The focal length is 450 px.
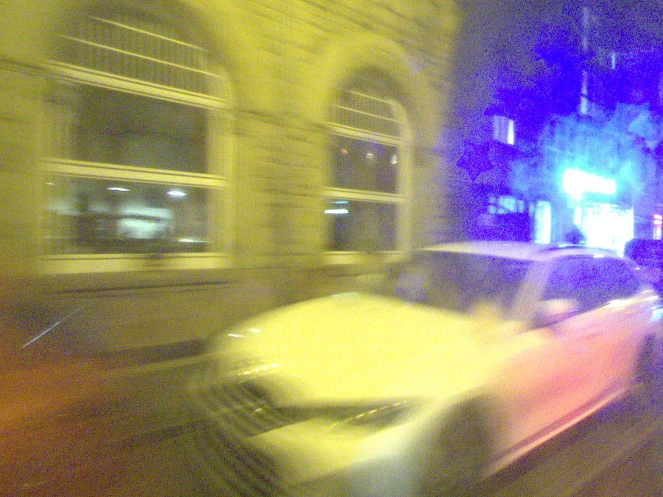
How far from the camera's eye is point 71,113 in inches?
195

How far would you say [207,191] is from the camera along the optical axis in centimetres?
589

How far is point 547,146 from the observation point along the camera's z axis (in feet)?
59.9

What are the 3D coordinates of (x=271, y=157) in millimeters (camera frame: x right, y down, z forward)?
(-760, -1116, 5817)

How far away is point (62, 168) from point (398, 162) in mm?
5231

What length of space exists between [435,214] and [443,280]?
3.43 meters

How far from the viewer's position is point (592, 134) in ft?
68.8

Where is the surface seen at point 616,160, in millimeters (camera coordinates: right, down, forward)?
(15947, -4742, 24509)

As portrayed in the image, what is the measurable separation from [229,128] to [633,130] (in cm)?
2649

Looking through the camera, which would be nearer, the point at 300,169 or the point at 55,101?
the point at 55,101

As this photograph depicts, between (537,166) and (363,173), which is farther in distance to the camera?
(537,166)

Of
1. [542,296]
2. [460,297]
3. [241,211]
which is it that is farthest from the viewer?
[241,211]

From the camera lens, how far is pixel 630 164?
2455 cm

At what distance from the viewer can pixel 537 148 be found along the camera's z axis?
18697 mm

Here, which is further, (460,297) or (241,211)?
(241,211)

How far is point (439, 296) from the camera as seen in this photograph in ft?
14.5

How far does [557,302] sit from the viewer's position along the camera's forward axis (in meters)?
4.33

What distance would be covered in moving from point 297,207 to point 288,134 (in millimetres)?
930

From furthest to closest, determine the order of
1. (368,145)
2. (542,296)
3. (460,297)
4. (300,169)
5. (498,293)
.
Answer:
(368,145), (300,169), (460,297), (498,293), (542,296)

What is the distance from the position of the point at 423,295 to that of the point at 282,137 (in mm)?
2768

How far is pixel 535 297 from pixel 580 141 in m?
19.1

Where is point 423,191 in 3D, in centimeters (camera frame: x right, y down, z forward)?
(158, -94, 765)

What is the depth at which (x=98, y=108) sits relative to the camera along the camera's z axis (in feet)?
16.2
